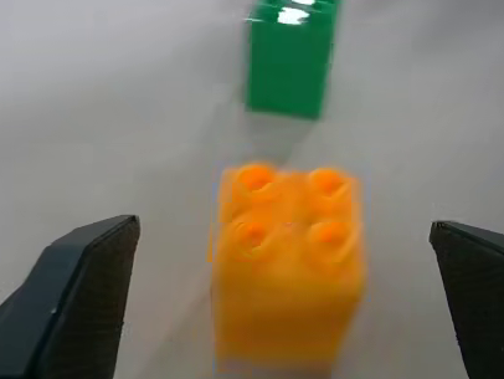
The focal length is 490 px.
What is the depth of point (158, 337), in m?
0.13
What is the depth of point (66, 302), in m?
0.07
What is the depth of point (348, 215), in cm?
11.1
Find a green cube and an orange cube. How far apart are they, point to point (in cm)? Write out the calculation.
Green cube: pixel (292, 19), depth ~ 17.1 cm
Orange cube: pixel (289, 259), depth ~ 10.5 cm
Offset in the image plane ~ 7.7 cm
Depth offset = 17.1 - 10.5 = 6.6 cm
Total distance = sqrt(offset in the image plane**2 + depth offset**2) = sqrt(7.7**2 + 6.6**2) = 10.1 cm
